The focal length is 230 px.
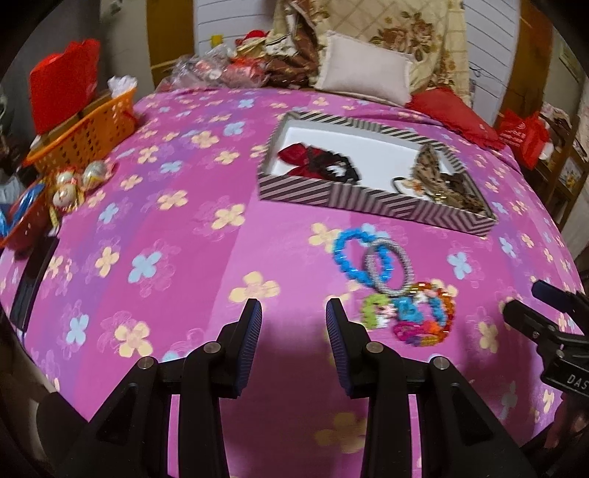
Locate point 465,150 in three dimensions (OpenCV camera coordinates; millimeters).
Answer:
(477, -269, 455)

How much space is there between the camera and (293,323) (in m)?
0.172

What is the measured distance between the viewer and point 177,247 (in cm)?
21.0

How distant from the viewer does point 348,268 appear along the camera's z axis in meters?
0.199

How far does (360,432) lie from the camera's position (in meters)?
0.118

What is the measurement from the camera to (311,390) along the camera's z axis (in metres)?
0.140

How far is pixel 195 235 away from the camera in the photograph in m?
0.222

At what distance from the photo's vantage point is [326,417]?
0.127 metres

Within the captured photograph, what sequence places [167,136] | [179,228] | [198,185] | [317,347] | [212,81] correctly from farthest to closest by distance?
[212,81]
[167,136]
[198,185]
[179,228]
[317,347]

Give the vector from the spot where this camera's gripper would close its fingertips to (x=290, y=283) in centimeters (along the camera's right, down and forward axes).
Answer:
(-0.3, -0.3, 6.3)

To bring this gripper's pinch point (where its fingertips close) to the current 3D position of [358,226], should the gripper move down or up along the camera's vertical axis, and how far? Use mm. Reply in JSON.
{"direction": "up", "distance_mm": 57}

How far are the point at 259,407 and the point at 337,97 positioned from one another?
709 mm

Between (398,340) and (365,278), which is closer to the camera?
(398,340)

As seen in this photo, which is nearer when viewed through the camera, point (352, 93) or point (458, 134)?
point (458, 134)

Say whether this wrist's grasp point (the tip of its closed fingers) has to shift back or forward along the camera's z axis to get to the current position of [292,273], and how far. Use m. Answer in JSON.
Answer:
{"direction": "forward", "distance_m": 0.070}

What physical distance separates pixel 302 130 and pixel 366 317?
0.347m

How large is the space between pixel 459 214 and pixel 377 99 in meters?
0.748

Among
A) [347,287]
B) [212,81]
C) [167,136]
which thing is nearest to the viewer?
[347,287]

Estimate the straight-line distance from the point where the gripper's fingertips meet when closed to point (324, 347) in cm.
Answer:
5.7

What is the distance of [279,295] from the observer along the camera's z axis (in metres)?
0.187

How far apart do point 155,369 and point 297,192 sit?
0.700 feet

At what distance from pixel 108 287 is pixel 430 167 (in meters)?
0.443

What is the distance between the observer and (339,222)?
0.793 feet

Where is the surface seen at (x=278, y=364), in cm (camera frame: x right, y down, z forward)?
(-1.2, 8.7, 15.1)

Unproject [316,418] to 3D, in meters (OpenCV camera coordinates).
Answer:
(0.015, 0.121, 0.126)

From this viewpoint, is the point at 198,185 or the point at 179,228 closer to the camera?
the point at 179,228

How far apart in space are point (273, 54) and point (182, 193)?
2.761 feet
